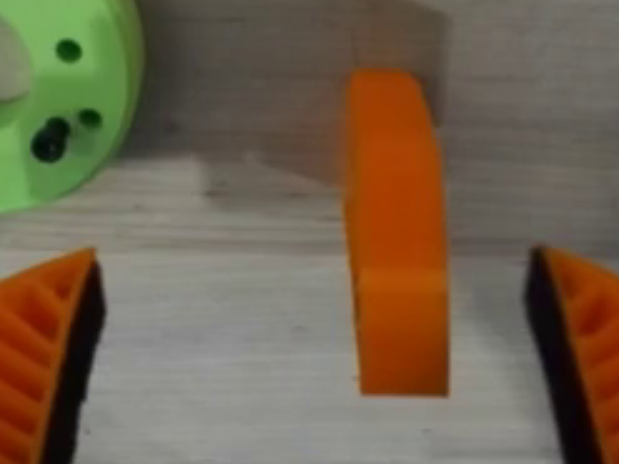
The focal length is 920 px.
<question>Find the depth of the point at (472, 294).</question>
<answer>Roughly 29.6 centimetres from the viewpoint.</answer>
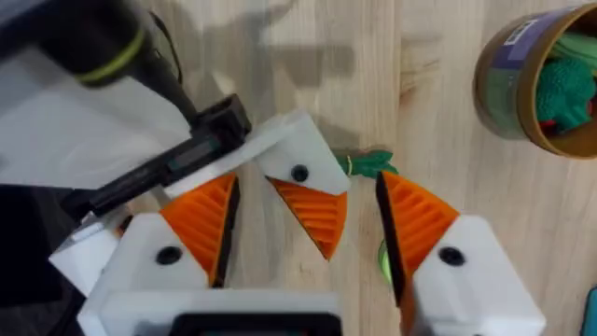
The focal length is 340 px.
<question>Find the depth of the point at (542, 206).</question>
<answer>Roughly 44.4 centimetres from the viewpoint.</answer>
